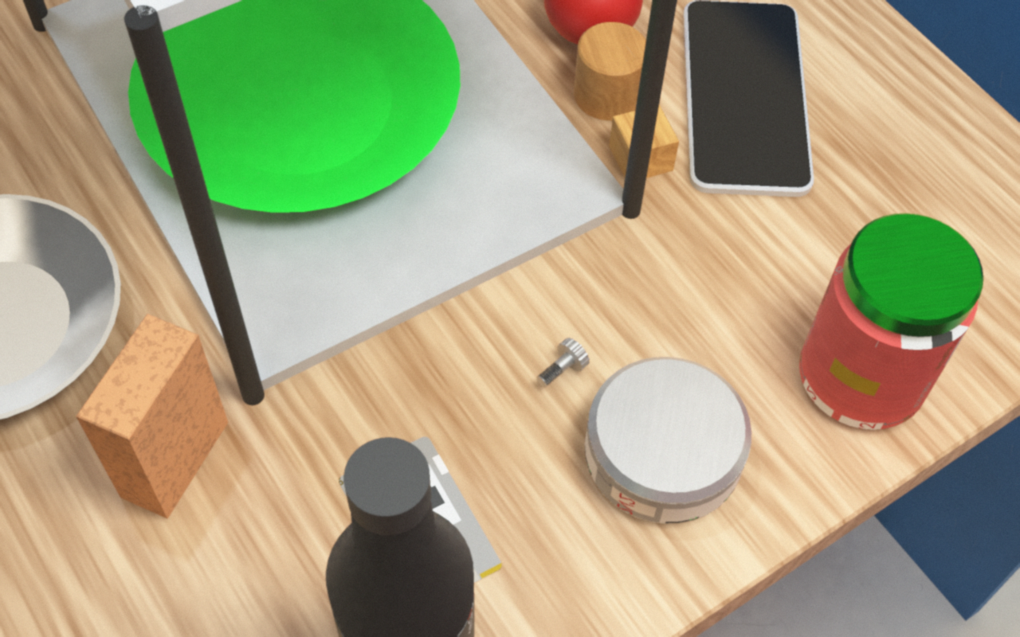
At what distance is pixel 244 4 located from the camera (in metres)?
0.865

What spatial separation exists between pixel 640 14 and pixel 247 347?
0.370 metres

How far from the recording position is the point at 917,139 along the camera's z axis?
852 mm

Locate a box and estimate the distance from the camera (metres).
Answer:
[154, 416], 0.647 metres

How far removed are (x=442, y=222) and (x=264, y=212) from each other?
105mm

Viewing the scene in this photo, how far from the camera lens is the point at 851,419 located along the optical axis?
28.89 inches

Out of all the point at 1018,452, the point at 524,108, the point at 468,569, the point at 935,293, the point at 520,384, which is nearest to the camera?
the point at 468,569

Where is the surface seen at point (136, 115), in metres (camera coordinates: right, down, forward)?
(-0.220, -0.119, 0.804)

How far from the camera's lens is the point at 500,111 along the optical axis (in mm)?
843

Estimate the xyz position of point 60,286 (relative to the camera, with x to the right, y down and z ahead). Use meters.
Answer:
(-0.256, -0.018, 0.778)

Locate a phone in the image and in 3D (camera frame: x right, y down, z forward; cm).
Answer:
(746, 99), at (14.8, -13.7, 85.5)

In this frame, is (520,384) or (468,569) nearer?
(468,569)

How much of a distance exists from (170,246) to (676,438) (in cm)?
31.1

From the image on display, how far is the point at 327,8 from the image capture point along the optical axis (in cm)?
87.1

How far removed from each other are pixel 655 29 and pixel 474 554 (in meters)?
0.282

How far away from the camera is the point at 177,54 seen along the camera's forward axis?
84.1 centimetres

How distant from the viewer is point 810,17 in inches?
35.61

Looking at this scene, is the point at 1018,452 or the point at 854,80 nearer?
the point at 854,80

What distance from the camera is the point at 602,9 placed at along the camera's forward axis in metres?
0.842
